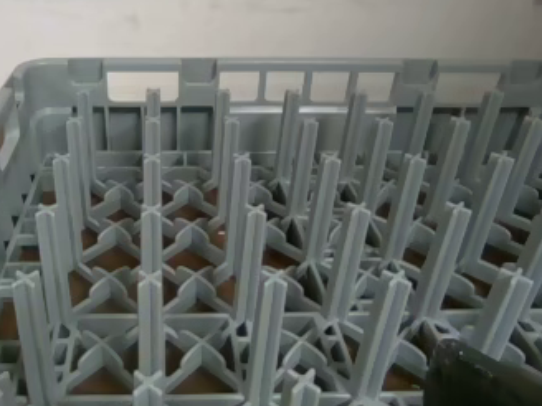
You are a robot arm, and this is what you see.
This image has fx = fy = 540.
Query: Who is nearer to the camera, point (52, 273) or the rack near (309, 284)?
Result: point (52, 273)
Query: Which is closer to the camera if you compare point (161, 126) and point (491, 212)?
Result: point (491, 212)
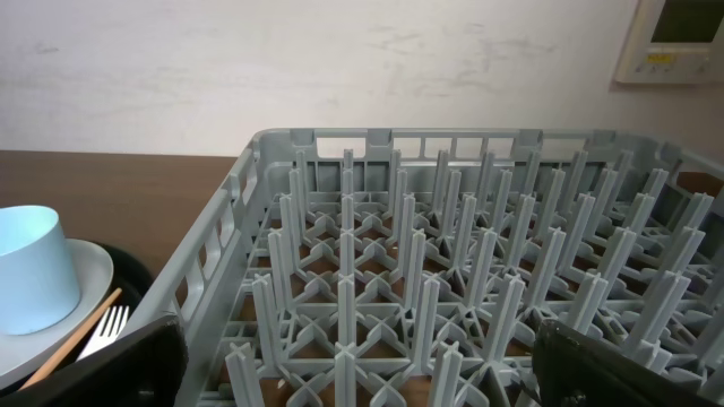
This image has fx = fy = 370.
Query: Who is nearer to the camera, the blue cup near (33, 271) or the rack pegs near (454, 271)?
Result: the blue cup
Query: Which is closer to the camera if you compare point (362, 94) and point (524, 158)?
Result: point (524, 158)
